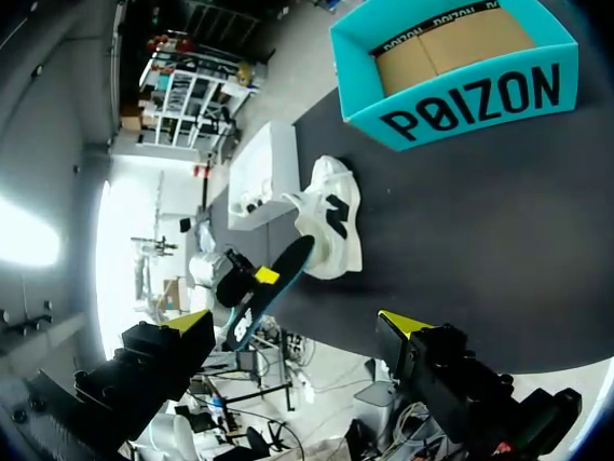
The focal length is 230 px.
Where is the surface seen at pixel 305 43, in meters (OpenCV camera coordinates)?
(0.019, -2.291, 2.115)

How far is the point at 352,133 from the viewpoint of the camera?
0.525 metres

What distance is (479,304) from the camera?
0.904ft

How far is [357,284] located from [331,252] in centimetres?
10.8

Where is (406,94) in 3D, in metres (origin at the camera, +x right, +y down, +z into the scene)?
(0.133, -0.179, 0.243)

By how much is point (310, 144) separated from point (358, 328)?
1.736 ft

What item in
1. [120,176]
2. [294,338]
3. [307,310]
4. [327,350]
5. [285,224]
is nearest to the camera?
[307,310]

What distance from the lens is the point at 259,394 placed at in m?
1.690

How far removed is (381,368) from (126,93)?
5.898 meters

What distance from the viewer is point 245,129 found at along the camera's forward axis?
3.329 metres

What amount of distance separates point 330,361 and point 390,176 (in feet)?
5.193

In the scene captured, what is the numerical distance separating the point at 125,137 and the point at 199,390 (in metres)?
5.214

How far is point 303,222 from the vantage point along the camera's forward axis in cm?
49.2

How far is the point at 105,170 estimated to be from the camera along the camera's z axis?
10.969 ft

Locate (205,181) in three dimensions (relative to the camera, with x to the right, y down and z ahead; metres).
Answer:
(-2.255, -1.097, 4.682)

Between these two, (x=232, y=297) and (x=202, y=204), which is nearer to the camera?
(x=232, y=297)

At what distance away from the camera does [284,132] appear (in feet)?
2.279

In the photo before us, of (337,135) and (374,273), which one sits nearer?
(374,273)

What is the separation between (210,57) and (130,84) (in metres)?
2.347

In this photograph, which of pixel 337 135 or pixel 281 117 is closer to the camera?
pixel 337 135

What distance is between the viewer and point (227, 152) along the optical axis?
370.2 centimetres

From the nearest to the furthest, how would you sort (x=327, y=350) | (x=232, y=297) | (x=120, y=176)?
(x=232, y=297) < (x=327, y=350) < (x=120, y=176)

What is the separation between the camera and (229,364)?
187.4 centimetres
